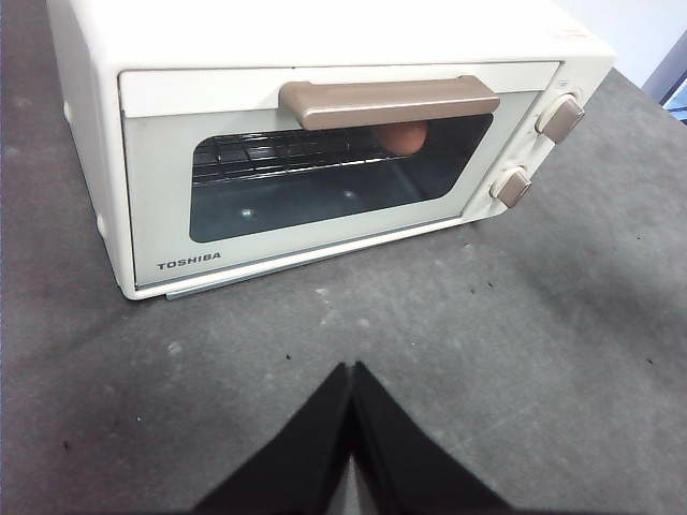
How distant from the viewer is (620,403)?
0.425 metres

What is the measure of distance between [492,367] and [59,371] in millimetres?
319

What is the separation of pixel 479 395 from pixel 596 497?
10.8 centimetres

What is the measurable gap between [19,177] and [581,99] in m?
0.455

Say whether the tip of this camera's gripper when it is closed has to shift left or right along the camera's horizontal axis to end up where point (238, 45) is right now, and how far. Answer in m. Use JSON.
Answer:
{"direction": "left", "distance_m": 0.053}

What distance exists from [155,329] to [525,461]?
0.942ft

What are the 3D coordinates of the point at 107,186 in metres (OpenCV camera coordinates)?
(-0.127, -0.038, 0.255)

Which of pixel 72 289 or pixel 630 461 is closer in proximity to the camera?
pixel 72 289

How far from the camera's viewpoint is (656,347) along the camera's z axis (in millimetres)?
484

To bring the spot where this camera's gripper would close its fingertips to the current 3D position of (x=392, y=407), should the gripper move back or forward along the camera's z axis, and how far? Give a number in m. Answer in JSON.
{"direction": "back", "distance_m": 0.029}

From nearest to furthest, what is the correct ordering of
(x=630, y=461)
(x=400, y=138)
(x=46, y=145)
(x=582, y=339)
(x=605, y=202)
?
(x=400, y=138), (x=630, y=461), (x=46, y=145), (x=582, y=339), (x=605, y=202)

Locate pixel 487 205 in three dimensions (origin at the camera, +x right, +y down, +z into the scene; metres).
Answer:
(0.131, -0.051, 0.469)

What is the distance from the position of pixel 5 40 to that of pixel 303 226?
0.398 metres

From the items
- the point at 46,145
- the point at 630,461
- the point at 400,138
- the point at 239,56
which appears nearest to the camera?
the point at 239,56

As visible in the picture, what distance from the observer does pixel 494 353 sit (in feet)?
1.377

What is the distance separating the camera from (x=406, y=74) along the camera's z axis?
0.278m

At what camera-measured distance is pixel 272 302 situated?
388 mm

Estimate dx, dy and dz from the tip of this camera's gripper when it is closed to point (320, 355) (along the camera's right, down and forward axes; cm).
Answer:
(-2.5, 4.5, 24.7)

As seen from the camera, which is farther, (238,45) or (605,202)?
(605,202)

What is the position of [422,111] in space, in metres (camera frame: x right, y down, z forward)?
(0.039, -0.082, 0.271)

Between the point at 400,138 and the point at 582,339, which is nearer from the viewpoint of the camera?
the point at 400,138

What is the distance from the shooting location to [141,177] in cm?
25.2

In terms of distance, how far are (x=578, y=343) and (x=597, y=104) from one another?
1.720 ft

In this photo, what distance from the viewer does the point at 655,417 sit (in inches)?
16.81

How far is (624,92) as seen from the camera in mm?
873

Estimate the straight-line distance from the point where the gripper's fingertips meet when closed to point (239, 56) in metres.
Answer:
0.167

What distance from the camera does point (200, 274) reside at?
34.3cm
